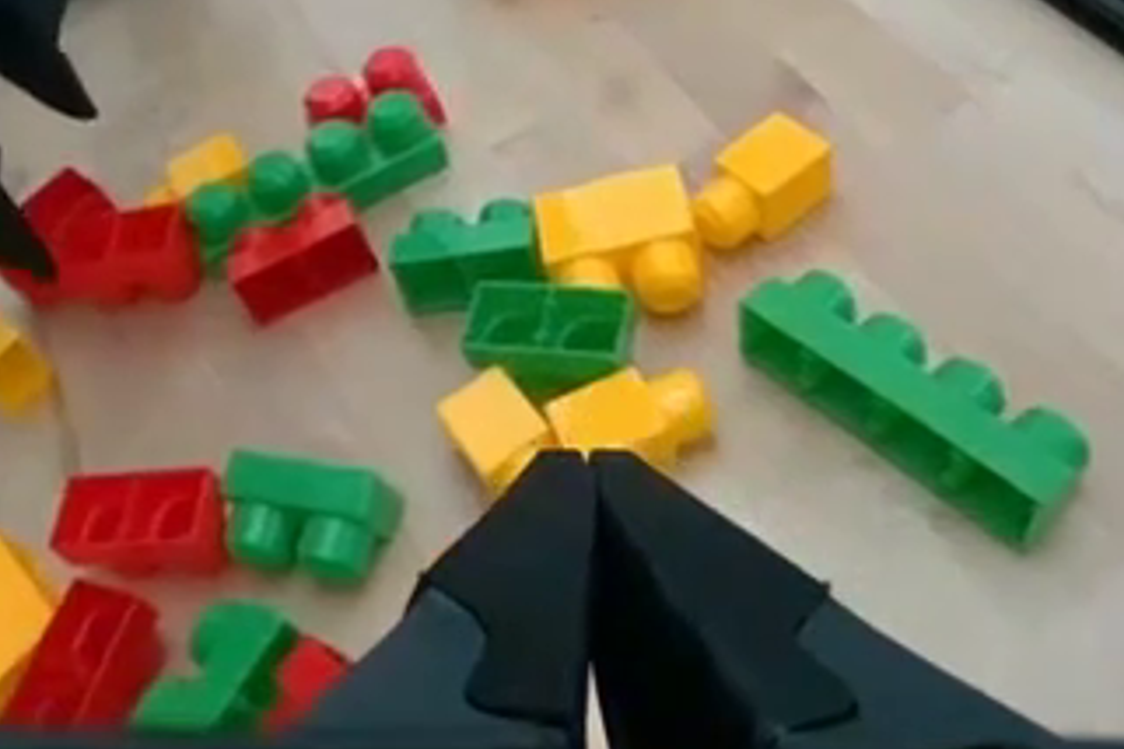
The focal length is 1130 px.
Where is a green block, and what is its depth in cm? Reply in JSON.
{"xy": [996, 463], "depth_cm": 36.6}
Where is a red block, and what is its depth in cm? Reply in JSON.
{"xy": [141, 516], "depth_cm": 43.5}
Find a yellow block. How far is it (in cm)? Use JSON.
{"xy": [765, 194], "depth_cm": 45.8}
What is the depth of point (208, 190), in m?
0.535
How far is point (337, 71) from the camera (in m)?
0.624
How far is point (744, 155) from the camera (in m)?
0.471
